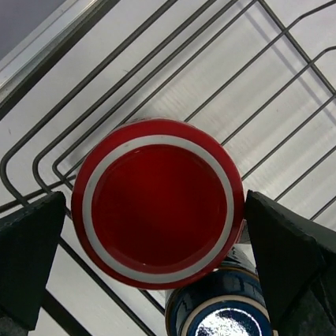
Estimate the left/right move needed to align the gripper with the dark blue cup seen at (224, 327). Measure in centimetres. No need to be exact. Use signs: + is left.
-4
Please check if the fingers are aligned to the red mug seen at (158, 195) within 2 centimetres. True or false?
True.
